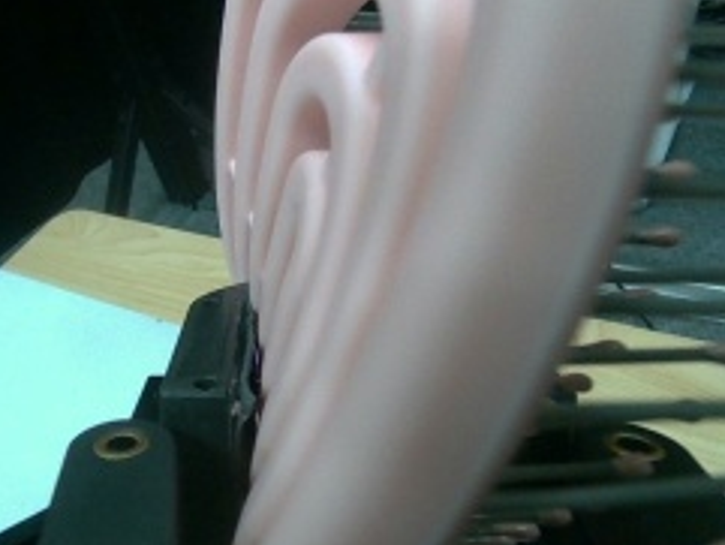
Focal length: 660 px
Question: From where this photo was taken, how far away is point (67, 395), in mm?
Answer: 367 mm, roughly.

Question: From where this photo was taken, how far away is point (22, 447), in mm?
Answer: 344 mm, roughly.

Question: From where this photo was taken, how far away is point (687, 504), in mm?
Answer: 69 mm, roughly.

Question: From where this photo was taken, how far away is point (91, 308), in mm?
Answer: 420 mm, roughly.

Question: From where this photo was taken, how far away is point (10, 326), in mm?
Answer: 420 mm, roughly.

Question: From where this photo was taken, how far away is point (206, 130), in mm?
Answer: 1499 mm, roughly.

